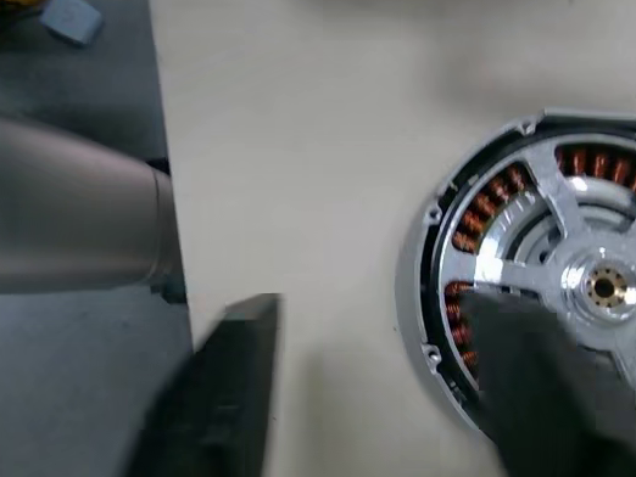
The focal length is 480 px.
Comparing pixel column 43, row 274 and pixel column 550, row 189, the smaller distance from the camera belongs to pixel column 550, row 189.
The picture puts the spoked rotor located at column 596, row 281 at a depth of 5.2 inches.
The z-distance from the camera to pixel column 318, row 271 is 5.8 inches.
From the viewpoint, pixel column 45, row 175 is farther than pixel column 349, row 346 by approximately 3.9 inches.
From where the picture was taken, the motor housing located at column 452, row 279 is about 5.4 inches away.
Along the camera's viewing axis, pixel column 512, row 217 is 5.5 inches out.
